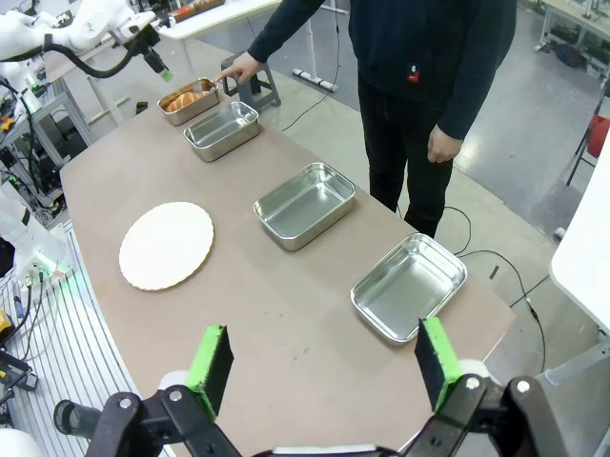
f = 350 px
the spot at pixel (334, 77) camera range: 266.8 centimetres
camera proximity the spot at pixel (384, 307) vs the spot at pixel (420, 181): The spot at pixel (384, 307)
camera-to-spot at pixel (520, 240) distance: 155.6 centimetres
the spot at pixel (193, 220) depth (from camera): 71.8 centimetres
